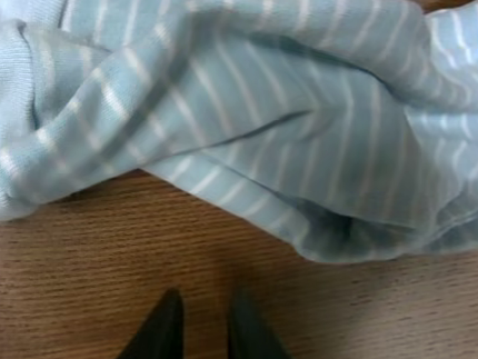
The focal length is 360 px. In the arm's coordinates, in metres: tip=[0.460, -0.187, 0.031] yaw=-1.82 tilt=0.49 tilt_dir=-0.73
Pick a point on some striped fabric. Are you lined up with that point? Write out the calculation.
Striped fabric: pixel (349, 116)
Spot straight below the gripper: (179, 265)
Gap right in the image ≈ 0.055 m
Gap up in the image ≈ 0.055 m
Image right, in the arm's axes = (cos(yaw), sin(yaw)) = (cos(-1.82), sin(-1.82)) = (-0.247, -0.969)
Image up, in the arm's axes = (-sin(yaw), cos(yaw)) = (0.969, -0.247)
Move = gap right * image right + gap up * image up = 0.055 * (-0.247, -0.969) + 0.055 * (0.969, -0.247) = (0.040, -0.067) m
Target = tip + move = (0.460, -0.187) + (0.040, -0.067) = (0.500, -0.254) m
Distance to move = sqrt(0.040^2 + (-0.067)^2) = 0.078 m
Lined up (within 0.02 m)? 0.078 >= 0.02, so no
